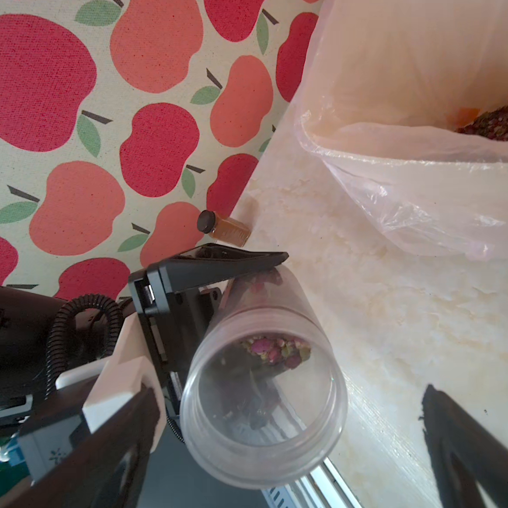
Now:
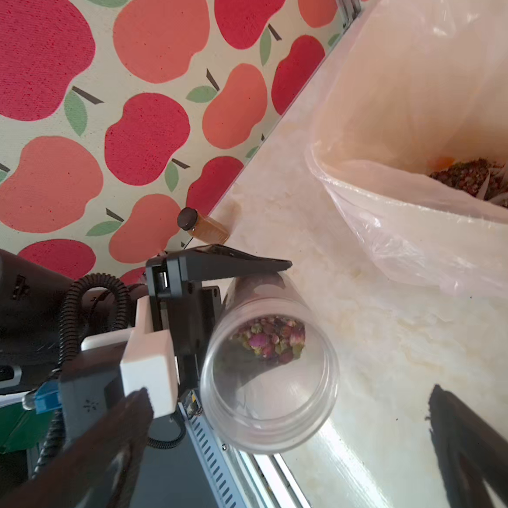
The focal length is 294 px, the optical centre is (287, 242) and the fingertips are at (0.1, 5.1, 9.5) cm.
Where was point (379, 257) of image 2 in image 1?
[389, 229]
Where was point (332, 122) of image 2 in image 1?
[320, 88]
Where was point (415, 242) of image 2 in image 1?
[427, 206]
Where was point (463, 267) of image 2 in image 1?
[488, 226]
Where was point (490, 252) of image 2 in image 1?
out of view
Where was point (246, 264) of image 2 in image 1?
[234, 264]
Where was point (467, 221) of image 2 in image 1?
[483, 168]
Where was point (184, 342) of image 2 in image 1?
[181, 356]
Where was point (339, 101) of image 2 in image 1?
[325, 63]
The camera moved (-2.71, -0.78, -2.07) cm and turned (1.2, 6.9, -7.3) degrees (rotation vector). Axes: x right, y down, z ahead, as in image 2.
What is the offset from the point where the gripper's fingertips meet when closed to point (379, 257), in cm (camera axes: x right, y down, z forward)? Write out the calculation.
Match in image 1: (389, 229)
Lens distortion: small
Without the rotation = (389, 229) rotated by (-1.2, -6.9, 7.3) degrees = (351, 246)
Shift in x = 351 - 379 = -28 px
Pixels from centre = 351 - 287 = 64 px
Depth = (focal length * move right - pixels from centre * move ahead) / shift = (294 * (-2.71) - 64 * (-2.07)) / (-28) = (-796.74 - (-132.48)) / (-28) = -664.26 / (-28) = 23.7 cm
Right of the camera = (x - centre x) * depth / focal length = (379 - 287) * 23.7 / 294 = 7.4 cm
Down from the camera = (y - centre y) * depth / focal length = (257 - 242) * 23.7 / 294 = 1.2 cm
Offset = (right, down, depth) - fingertips = (7.4, 1.2, 23.7) - (0.1, 5.1, 9.5) = (7.3, -3.9, 14.2) cm
Is that point where the fingertips would close? no
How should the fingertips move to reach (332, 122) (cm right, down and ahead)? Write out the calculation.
Match in image 1: (320, 88)
Lens distortion: small
Without the rotation = (320, 88) rotated by (-1.2, -6.9, 7.3) degrees = (303, 100)
Shift in x = 303 - 332 = -29 px
Pixels from centre = 303 - 287 = 16 px
Depth = (focal length * move right - pixels from centre * move ahead) / shift = (294 * (-2.71) - 16 * (-2.07)) / (-29) = (-796.74 - (-33.12)) / (-29) = -763.62 / (-29) = 26.3 cm
Right of the camera ≈ 4.0 cm
Down from the camera ≈ -10.0 cm
Offset = (right, down, depth) - fingertips = (4.0, -10.0, 26.3) - (0.1, 5.1, 9.5) = (3.9, -15.1, 16.8) cm
Is that point where the fingertips would close? no
